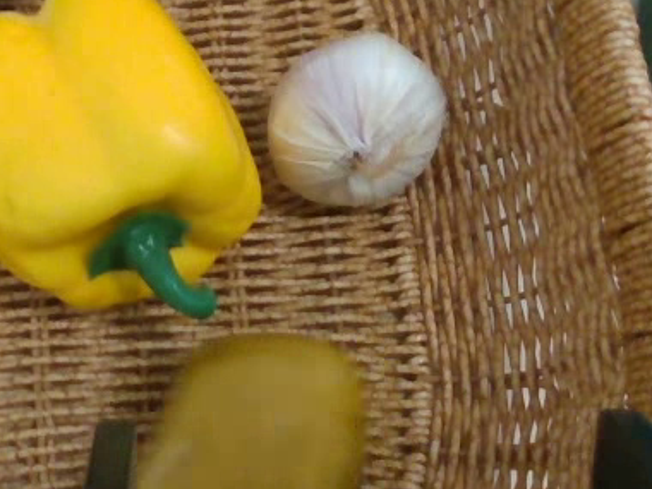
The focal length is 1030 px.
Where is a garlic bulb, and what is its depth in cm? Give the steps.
Position in the image: (356, 115)
Endpoints: (295, 193), (412, 53)
Apparent size = sqrt((412 - 295)**2 + (193 - 53)**2) = 182 px
Physical size ~ 4.9 cm
Distance = focal length * physical size / apparent size = 1030 * 4.9 / 182 = 27.7 cm
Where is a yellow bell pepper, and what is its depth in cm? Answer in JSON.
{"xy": [90, 141], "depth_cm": 24.9}
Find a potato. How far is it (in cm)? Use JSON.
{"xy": [253, 460], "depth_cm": 26.2}
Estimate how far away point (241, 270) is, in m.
0.31
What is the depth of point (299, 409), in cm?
26.6
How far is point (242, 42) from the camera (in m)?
0.34
